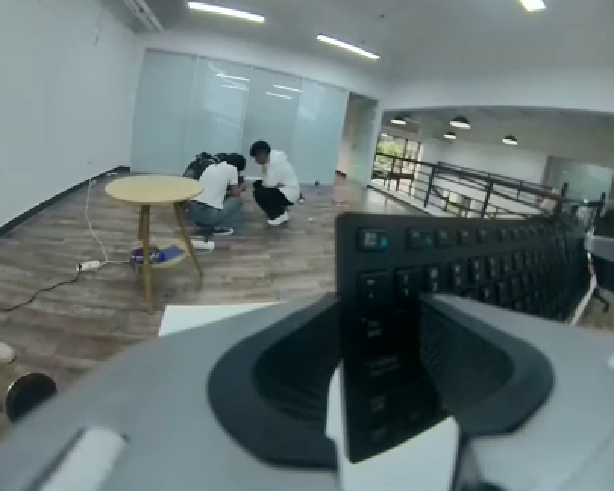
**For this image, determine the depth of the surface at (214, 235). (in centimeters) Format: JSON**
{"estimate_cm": 220.5}

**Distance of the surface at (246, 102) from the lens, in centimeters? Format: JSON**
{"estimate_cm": 356.2}

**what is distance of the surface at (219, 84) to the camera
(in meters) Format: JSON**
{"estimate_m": 3.301}

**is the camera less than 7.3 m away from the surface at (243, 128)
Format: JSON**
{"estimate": true}

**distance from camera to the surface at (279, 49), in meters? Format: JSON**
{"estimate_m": 3.222}

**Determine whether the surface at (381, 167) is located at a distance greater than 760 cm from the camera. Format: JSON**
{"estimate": false}

